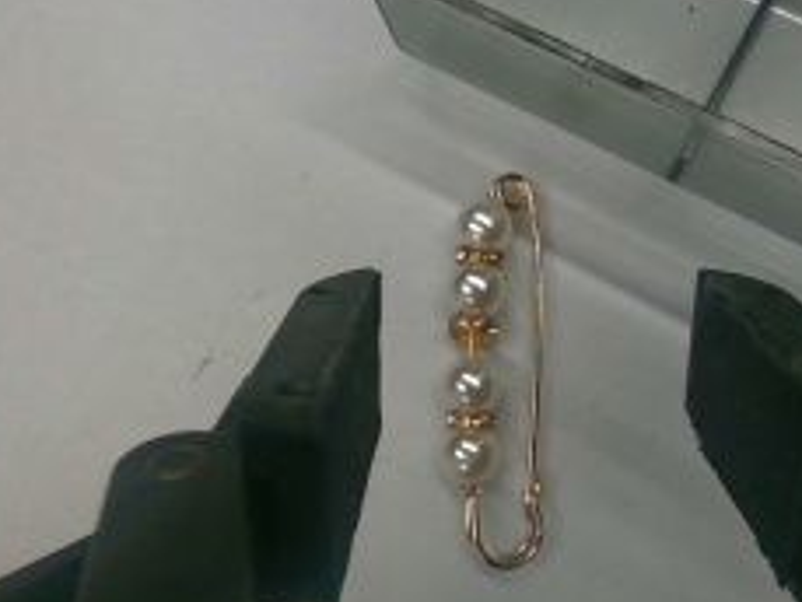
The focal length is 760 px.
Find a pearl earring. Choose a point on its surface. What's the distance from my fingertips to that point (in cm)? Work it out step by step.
Where the fingertips would meet: pixel (528, 326), depth ~ 11.2 cm
Pearl earring: pixel (488, 229), depth ~ 15.5 cm
Forward = object depth - fingertip depth = 15.5 - 11.2 = 4.3 cm
Right of the fingertips ~ -0.5 cm
Down from the fingertips ~ -1.7 cm
Total distance = sqrt(forward**2 + right**2 + down**2) = sqrt(4.3**2 + (-0.5)**2 + (-1.7)**2) = 4.7 cm
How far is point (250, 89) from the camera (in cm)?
17.1
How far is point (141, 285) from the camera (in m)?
0.17
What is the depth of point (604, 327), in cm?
15.2
